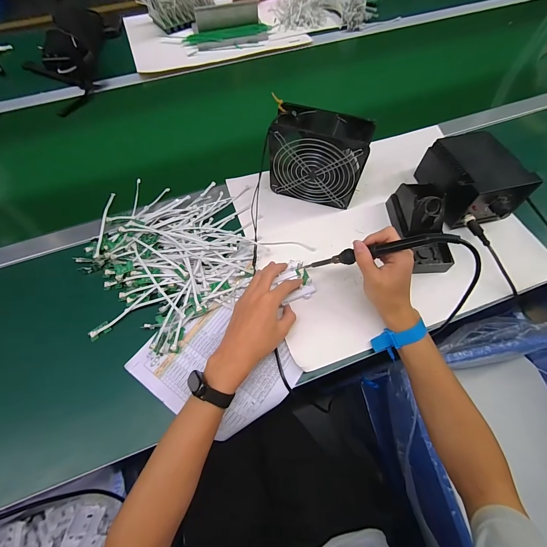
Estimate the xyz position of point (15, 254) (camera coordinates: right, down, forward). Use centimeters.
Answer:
(-49.7, -3.7, 52.7)

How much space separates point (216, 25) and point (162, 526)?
1.04 meters

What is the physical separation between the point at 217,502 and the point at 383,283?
1.456 feet

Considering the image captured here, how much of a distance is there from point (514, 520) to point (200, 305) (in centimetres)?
44.1

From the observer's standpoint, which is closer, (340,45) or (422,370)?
(422,370)

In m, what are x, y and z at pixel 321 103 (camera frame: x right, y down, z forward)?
(0.170, -0.605, 0.974)

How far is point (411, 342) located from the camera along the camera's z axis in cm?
37.5

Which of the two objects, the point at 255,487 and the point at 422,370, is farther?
the point at 255,487

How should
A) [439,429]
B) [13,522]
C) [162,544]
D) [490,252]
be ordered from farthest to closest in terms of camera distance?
[13,522], [490,252], [439,429], [162,544]

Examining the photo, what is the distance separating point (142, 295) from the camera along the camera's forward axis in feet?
1.40

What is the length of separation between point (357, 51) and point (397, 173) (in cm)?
59.5

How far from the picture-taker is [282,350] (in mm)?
400

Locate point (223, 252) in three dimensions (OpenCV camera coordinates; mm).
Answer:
(-83, -34, 451)

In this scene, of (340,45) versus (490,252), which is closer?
(490,252)

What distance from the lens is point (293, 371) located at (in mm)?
384

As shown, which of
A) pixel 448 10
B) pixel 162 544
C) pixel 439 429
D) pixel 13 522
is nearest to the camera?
pixel 162 544

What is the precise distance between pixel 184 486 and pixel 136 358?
0.17m

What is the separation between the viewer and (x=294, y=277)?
0.44 metres

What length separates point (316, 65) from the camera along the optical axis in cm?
90.6

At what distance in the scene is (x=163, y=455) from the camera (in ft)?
1.03

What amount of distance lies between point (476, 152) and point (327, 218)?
0.27m

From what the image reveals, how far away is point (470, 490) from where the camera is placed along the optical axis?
33.8cm

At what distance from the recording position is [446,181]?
47.7cm
